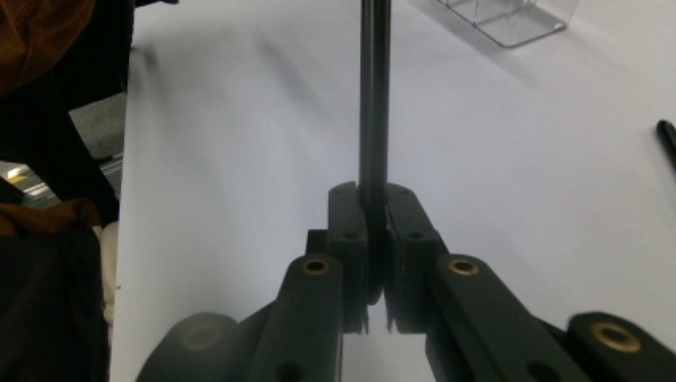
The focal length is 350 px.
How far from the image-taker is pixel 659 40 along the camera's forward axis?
241 millimetres

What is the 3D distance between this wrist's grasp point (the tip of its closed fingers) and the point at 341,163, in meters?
0.112

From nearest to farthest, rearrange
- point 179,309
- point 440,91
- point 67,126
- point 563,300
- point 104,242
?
point 563,300
point 179,309
point 440,91
point 104,242
point 67,126

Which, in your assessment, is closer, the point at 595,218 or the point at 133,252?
the point at 595,218

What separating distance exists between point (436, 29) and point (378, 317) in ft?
0.820

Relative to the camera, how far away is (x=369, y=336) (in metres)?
0.155

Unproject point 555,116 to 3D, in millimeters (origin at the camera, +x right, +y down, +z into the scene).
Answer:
(137, -46, 215)

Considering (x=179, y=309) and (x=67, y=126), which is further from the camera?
(x=67, y=126)

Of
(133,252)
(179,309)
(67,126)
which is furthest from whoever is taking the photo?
(67,126)

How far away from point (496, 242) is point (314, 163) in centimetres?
11.6

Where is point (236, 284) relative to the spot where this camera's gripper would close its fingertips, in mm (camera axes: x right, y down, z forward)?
(-61, 43, 69)

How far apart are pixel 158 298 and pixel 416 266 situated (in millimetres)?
161

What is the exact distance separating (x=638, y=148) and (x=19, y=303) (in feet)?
1.319

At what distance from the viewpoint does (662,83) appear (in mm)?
217

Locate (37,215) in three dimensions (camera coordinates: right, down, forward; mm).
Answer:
(-329, 28, 377)

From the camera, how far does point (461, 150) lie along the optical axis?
0.694 ft

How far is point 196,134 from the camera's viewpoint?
0.262m

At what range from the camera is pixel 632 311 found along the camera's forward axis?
144mm

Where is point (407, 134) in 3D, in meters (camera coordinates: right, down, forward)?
(0.046, -0.036, 0.227)

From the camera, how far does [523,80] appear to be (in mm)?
241

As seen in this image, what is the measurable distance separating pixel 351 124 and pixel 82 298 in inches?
10.07

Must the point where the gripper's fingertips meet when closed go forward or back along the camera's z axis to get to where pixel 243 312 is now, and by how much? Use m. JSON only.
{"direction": "forward", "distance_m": 0.058}

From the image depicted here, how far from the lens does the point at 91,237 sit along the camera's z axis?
1.113 ft

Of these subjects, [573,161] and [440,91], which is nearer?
[573,161]

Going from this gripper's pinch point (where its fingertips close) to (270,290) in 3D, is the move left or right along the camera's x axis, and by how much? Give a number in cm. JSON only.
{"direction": "left", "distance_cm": 4.3}

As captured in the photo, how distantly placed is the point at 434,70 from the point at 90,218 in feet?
1.397

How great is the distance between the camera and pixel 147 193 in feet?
0.764
